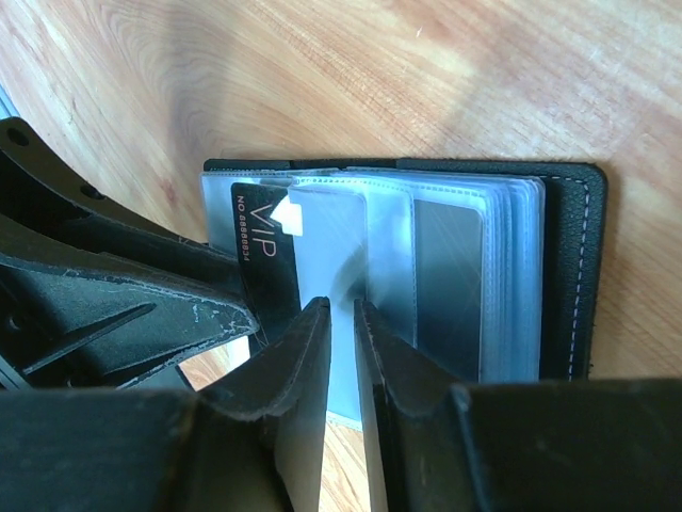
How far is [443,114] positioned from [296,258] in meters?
0.070

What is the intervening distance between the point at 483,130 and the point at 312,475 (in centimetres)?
9.0

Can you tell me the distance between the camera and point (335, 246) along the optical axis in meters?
0.148

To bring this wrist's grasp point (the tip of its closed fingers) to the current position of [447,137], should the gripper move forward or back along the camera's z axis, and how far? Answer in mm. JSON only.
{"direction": "back", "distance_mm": 25}

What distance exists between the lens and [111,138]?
0.284m

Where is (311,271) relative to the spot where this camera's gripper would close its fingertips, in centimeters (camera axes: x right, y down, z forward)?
(-0.7, -1.2, 0.9)

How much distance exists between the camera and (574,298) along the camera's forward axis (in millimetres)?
103

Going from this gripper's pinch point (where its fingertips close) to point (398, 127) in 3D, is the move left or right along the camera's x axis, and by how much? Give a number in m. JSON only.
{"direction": "right", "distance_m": 0.020}

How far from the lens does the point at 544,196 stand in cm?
10.1

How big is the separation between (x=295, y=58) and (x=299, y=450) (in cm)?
13.0

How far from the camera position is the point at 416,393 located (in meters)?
0.073

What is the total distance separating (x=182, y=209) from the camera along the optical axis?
0.798ft

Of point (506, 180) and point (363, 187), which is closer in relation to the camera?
point (506, 180)

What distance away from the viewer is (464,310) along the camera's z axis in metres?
0.116

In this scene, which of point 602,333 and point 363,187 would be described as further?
point 363,187

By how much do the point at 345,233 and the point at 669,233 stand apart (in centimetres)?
8.3

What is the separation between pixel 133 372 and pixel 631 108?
17.4 centimetres

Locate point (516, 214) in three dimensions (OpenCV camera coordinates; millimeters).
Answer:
(40, -9, 102)

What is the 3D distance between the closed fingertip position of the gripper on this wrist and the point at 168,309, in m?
0.057

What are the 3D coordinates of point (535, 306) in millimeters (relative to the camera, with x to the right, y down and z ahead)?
(46, 12, 106)

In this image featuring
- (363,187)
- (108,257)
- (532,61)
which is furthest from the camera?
(108,257)

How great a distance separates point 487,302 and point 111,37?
24.8cm

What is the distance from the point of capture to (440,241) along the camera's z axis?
0.116 meters

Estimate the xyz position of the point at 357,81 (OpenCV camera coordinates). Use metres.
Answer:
(0.005, -0.054, 0.140)

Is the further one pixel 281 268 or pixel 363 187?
pixel 281 268

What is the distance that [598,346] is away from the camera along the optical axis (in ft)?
0.362

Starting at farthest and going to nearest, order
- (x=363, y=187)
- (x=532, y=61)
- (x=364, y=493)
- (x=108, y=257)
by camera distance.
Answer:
(x=364, y=493), (x=108, y=257), (x=363, y=187), (x=532, y=61)
